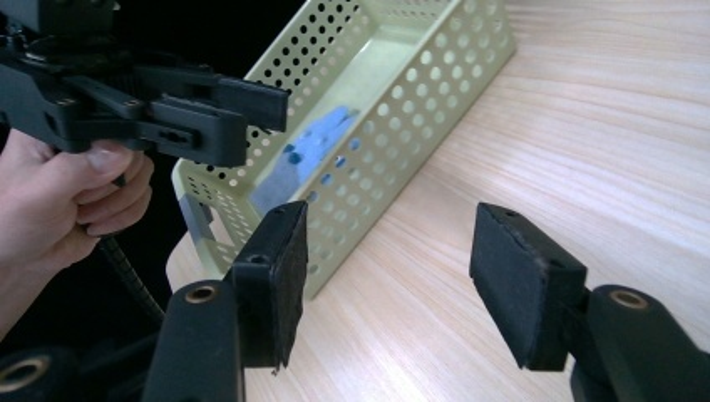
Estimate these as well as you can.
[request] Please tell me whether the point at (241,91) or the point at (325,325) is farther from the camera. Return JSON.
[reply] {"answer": "point at (325,325)"}
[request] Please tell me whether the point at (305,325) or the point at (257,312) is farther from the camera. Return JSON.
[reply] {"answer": "point at (305,325)"}
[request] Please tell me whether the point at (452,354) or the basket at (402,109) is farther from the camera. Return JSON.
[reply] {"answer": "basket at (402,109)"}
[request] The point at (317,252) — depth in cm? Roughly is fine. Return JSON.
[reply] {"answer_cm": 27}
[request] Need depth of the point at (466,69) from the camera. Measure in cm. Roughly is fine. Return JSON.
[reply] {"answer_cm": 27}
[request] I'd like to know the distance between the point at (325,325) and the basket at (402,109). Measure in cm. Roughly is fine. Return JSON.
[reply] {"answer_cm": 17}
